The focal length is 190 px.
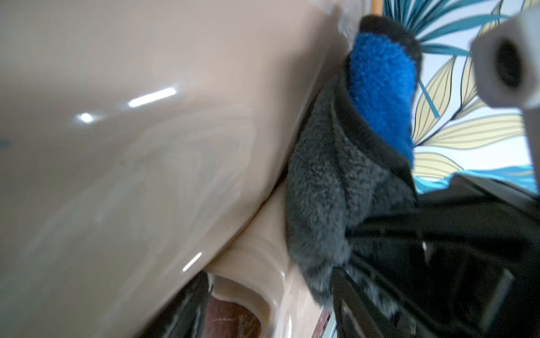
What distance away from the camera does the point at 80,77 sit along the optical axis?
0.147ft

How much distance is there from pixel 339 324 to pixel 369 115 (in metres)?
0.09

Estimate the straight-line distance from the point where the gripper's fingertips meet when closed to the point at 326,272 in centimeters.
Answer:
3.0

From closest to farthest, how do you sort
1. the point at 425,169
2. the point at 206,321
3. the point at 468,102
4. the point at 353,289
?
the point at 353,289 → the point at 206,321 → the point at 468,102 → the point at 425,169

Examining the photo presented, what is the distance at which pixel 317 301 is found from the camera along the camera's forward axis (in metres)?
0.11

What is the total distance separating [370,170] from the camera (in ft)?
0.27

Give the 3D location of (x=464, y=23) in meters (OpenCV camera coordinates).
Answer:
(0.450, -0.313, 0.433)

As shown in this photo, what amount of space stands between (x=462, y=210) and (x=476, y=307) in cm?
3.8

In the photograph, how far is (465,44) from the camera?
44.0 cm

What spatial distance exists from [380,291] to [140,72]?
0.14 metres

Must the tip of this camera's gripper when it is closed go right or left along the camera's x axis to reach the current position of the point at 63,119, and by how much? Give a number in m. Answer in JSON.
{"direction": "left", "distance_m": 0.049}

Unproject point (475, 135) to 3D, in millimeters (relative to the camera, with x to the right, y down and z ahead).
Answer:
(506, -74, 460)

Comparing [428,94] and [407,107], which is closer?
[407,107]

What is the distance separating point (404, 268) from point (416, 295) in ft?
0.04

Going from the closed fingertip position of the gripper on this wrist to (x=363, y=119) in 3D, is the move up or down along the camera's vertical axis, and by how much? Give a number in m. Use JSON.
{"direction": "up", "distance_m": 0.072}

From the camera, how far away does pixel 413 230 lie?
0.09 m

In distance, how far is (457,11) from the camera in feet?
1.43

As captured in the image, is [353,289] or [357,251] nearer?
[353,289]

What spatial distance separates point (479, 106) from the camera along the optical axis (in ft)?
1.46

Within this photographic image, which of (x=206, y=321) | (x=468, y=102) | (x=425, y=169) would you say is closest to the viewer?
(x=206, y=321)

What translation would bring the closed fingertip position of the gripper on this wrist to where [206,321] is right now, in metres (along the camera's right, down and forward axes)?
(-0.035, 0.028, 0.009)

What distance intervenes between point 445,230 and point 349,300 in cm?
5.1

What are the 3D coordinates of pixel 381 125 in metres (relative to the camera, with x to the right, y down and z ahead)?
(0.050, -0.018, 0.084)

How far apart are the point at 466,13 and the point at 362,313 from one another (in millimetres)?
670

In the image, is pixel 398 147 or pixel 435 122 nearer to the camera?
pixel 398 147

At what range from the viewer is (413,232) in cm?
8.8

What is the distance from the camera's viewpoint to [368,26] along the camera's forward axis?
0.09 metres
